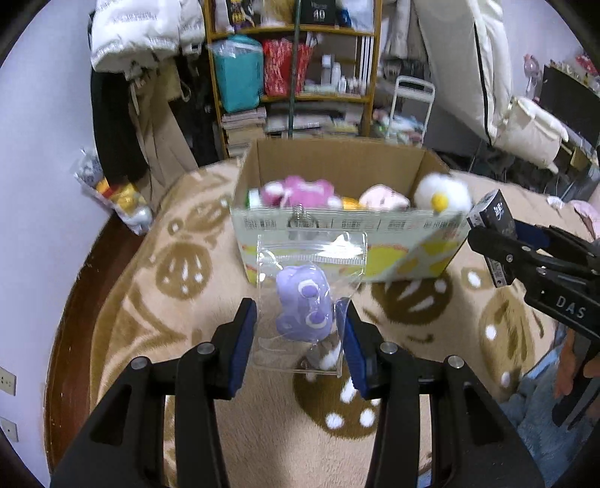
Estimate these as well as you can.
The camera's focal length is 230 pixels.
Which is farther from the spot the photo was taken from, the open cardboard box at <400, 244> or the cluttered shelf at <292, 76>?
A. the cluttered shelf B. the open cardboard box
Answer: A
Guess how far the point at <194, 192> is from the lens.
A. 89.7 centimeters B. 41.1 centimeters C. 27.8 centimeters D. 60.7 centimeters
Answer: B
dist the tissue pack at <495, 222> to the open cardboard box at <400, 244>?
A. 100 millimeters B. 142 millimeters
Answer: A
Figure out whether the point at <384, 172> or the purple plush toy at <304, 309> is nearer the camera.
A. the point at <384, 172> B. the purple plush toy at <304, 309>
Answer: B
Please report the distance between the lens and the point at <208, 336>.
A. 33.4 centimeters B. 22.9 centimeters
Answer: B
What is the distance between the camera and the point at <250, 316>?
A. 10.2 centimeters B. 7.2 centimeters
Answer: A
